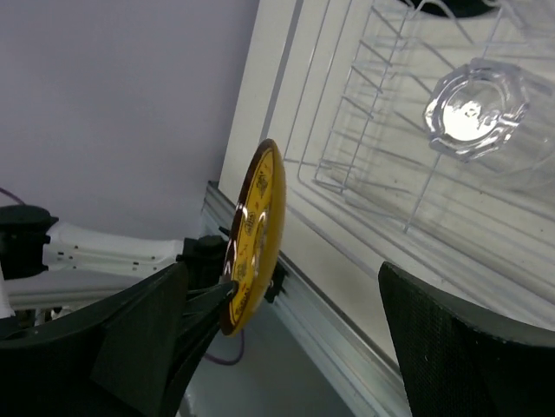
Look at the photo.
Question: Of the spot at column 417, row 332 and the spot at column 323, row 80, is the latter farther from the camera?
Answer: yes

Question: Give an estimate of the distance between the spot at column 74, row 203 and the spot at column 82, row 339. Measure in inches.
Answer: 30.1 inches

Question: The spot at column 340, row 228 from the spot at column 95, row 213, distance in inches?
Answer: 22.3 inches

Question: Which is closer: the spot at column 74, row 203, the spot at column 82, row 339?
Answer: the spot at column 82, row 339

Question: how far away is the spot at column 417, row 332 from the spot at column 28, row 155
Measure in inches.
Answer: 30.3 inches

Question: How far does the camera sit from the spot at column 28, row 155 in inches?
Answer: 25.2 inches

